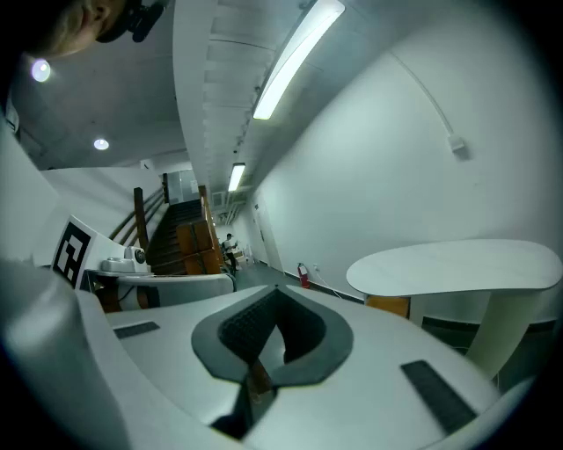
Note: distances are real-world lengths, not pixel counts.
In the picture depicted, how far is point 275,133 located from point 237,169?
871 millimetres

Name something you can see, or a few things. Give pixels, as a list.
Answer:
- tabletop (458, 264)

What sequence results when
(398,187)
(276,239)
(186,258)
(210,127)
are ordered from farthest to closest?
(276,239)
(210,127)
(398,187)
(186,258)

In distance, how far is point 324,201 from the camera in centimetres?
146.9

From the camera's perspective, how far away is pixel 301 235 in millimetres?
2066

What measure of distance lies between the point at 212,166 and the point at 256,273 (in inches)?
124.21

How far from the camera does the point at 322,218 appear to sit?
1565mm

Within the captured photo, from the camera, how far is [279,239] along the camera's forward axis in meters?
2.871

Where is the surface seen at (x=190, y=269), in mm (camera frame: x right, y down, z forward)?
(-446, 236, 557)

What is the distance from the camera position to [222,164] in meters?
2.360

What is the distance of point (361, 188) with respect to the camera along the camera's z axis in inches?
40.46

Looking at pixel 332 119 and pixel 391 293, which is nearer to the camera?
pixel 391 293

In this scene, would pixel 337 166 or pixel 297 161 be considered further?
pixel 297 161

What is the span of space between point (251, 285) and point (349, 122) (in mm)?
3503

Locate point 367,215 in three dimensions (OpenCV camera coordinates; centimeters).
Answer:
(74.8, -4.9, 103.8)

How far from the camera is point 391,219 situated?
854mm

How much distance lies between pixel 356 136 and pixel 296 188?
105.7 centimetres

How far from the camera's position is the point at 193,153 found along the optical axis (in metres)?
1.431
